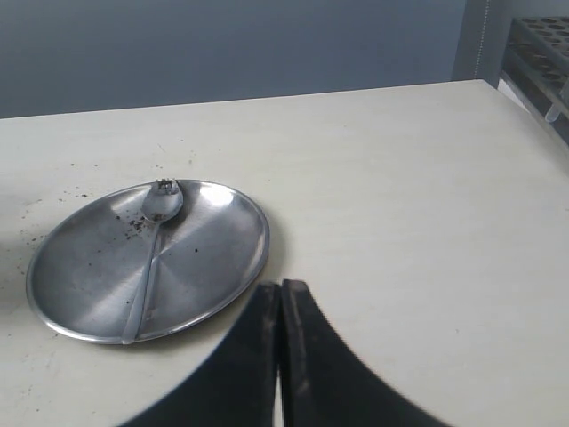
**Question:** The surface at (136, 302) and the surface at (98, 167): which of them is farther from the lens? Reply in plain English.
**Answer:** the surface at (98, 167)

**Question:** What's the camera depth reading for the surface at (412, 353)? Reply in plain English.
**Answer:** The camera is 30 cm from the surface at (412, 353).

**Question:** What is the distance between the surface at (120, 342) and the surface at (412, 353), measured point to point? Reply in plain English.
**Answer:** The distance is about 20 cm.

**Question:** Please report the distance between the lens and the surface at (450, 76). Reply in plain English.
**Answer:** It's 101 cm away.

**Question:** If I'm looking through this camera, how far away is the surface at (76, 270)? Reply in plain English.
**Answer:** Looks like 38 cm.

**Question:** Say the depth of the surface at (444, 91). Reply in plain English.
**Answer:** Its depth is about 66 cm.

